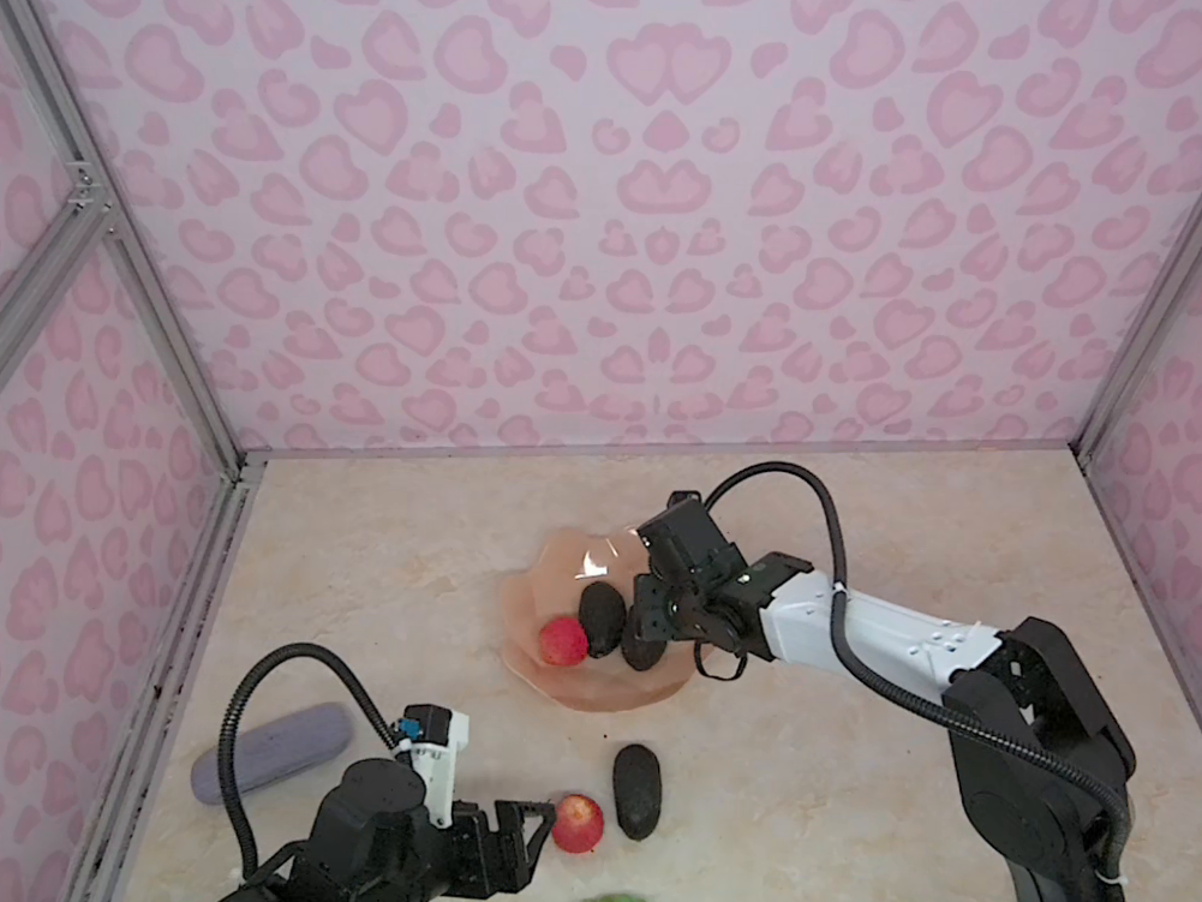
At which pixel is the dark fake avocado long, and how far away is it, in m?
(603, 611), 1.025 m
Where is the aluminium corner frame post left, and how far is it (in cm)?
(192, 358), 113.2 cm
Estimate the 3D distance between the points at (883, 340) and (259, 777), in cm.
88.4
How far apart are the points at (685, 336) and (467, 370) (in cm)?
28.4
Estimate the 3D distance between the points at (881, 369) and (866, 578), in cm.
28.0
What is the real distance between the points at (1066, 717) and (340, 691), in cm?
50.1
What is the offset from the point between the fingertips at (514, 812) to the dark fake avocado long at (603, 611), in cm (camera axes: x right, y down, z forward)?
7.5, -15.2, 24.4
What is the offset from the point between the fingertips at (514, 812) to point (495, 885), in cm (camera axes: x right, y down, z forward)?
-0.3, 2.2, -10.4
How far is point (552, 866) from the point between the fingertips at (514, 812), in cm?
13.0
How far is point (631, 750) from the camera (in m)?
0.92
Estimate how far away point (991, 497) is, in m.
1.20
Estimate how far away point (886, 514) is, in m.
1.17
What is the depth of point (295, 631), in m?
1.06
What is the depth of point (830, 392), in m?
1.21
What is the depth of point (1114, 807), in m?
0.56
